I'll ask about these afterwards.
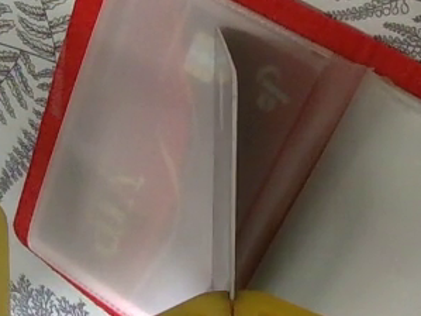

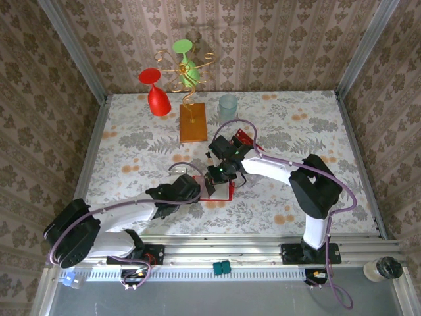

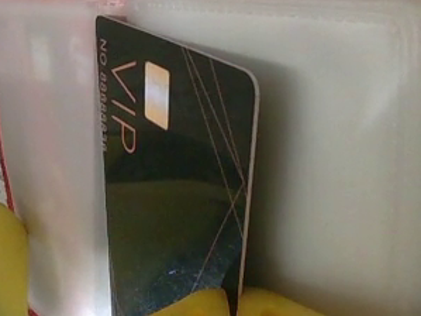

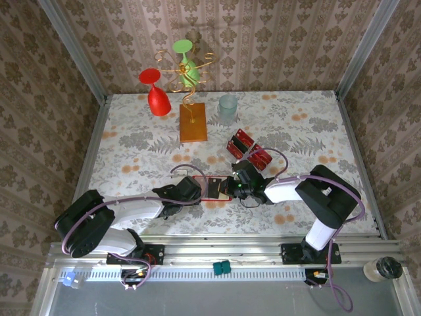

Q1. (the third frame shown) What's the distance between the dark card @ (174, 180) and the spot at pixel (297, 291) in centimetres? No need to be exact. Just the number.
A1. 3

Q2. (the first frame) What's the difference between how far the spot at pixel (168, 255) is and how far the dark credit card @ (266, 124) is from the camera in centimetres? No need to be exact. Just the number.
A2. 3

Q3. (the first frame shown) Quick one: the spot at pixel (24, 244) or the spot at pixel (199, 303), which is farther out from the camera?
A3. spot at pixel (24, 244)

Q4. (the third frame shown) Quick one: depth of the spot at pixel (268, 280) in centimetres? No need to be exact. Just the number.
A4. 9

